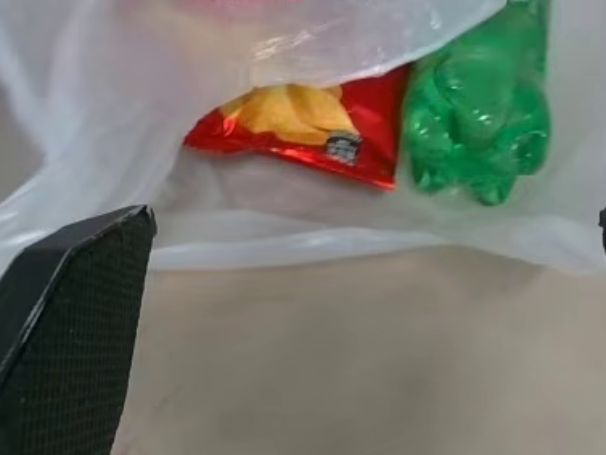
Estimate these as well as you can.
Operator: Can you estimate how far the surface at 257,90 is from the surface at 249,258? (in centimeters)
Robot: 6.4
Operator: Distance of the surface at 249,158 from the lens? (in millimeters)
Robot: 251
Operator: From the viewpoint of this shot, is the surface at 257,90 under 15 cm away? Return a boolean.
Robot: False
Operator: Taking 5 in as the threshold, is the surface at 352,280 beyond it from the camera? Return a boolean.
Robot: True
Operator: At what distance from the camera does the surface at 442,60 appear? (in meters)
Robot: 0.241
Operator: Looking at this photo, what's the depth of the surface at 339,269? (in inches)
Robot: 9.0
